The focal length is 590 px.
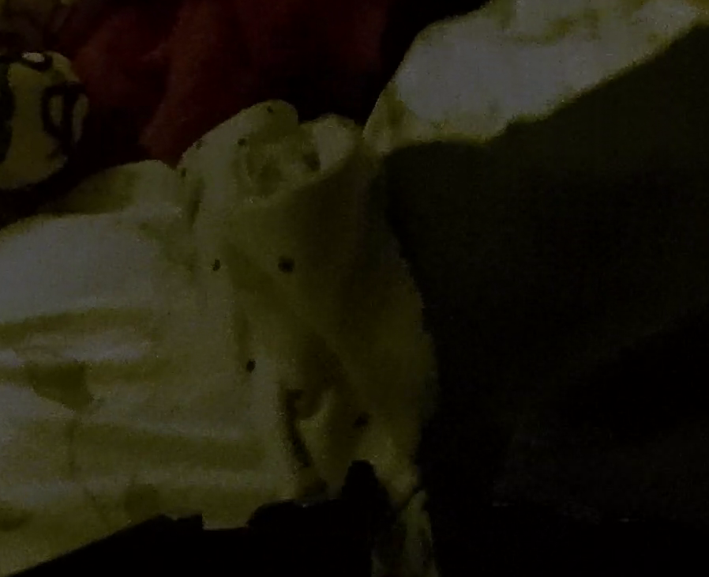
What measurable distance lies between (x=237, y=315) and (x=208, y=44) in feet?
0.604

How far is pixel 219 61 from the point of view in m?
0.309

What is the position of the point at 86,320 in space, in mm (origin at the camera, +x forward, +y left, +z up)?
(215, 106, -11)

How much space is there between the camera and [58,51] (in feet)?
0.985

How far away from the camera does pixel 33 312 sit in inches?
8.32

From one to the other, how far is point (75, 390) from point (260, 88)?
19.9 centimetres

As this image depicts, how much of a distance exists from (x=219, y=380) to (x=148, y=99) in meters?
0.193

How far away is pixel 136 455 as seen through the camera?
17.7cm

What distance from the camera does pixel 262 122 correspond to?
243 mm

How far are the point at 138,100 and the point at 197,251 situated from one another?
13.1 cm

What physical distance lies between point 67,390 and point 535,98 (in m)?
0.254

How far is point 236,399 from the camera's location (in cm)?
19.4

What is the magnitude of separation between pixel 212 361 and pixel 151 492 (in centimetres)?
5.4

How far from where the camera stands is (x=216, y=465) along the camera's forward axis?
18.0cm

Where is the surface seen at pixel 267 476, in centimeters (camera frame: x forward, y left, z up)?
(17.8, 2.8, -5.9)

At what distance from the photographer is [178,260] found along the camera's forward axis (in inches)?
9.77

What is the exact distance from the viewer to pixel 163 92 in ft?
1.027

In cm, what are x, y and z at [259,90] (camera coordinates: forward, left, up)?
(31.8, 5.4, 11.2)
